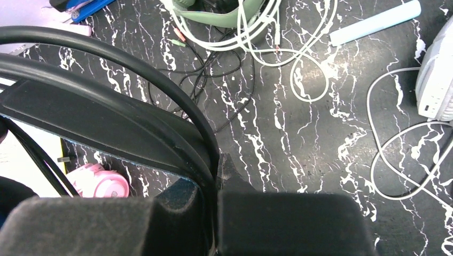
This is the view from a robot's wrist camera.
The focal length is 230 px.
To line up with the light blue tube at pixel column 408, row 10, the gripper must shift right.
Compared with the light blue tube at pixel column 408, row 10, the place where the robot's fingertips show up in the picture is lower.
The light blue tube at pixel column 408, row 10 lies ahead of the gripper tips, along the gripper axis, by 0.26 m.
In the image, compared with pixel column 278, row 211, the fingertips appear higher.
